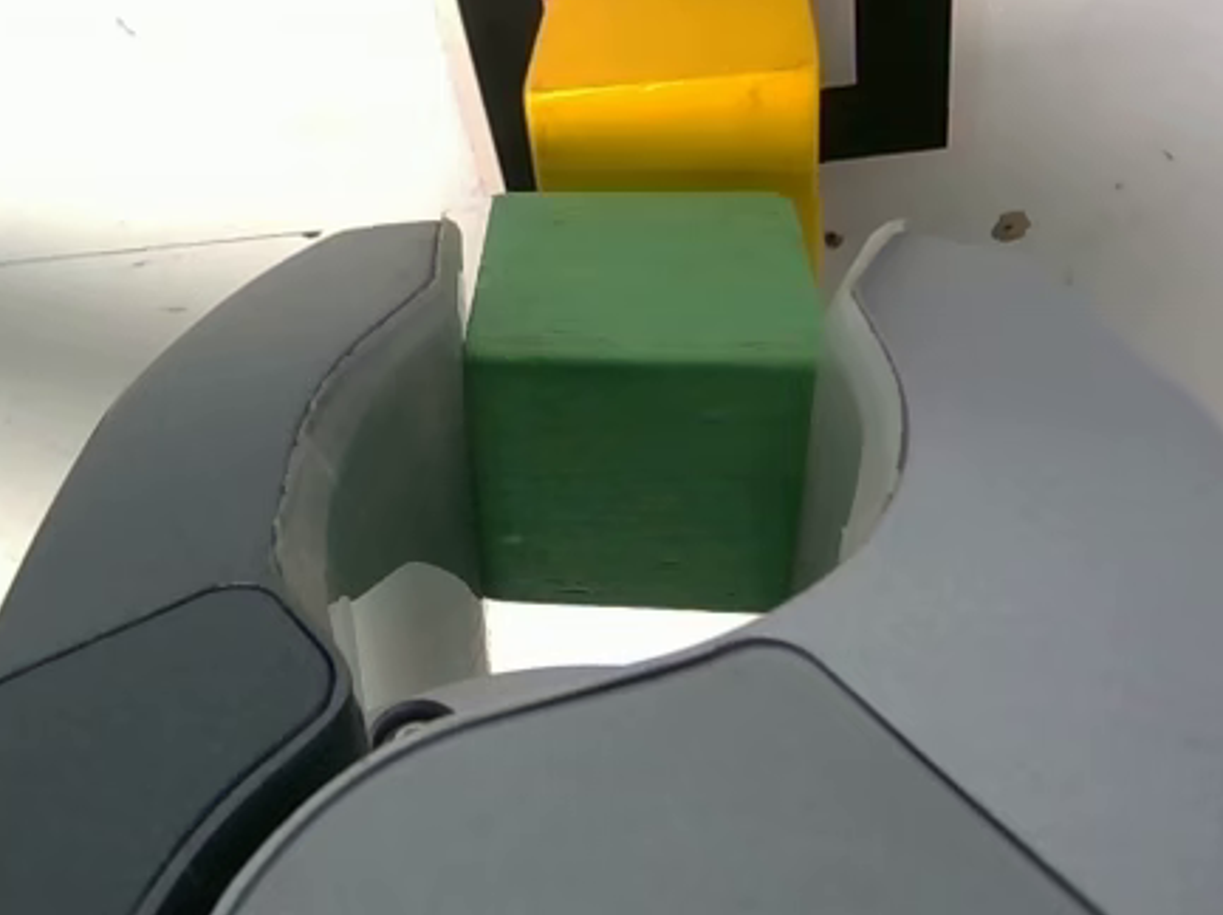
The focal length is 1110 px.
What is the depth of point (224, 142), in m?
0.267
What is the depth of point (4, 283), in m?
0.312
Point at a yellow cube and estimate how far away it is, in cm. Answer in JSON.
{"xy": [673, 80], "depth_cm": 14.9}
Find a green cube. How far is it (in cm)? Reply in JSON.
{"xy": [605, 362], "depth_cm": 11.2}
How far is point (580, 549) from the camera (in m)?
0.123
